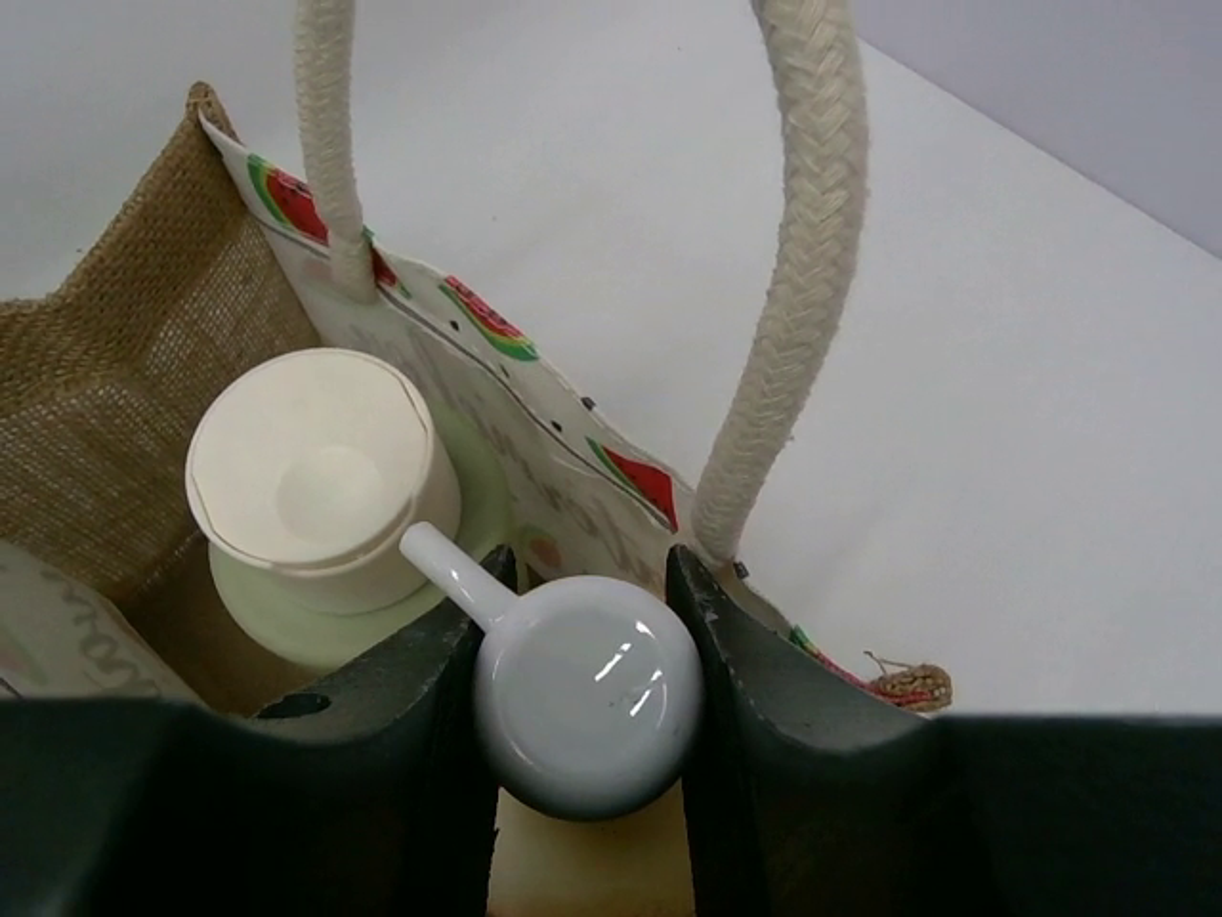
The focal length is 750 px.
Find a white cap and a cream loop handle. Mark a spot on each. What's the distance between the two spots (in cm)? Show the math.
White cap: at (316, 459), depth ≈ 14.1 cm
Cream loop handle: at (808, 33), depth ≈ 7.9 cm
Gap in the image plane ≈ 8.9 cm
Depth gap = 14.1 − 7.9 = 6.2 cm
Straight-line distance = √(gap in the image plane² + depth gap²) = √(8.9² + 6.2²) = 10.8 cm
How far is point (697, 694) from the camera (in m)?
0.099
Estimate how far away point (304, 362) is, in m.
0.150
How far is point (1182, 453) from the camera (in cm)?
33.0
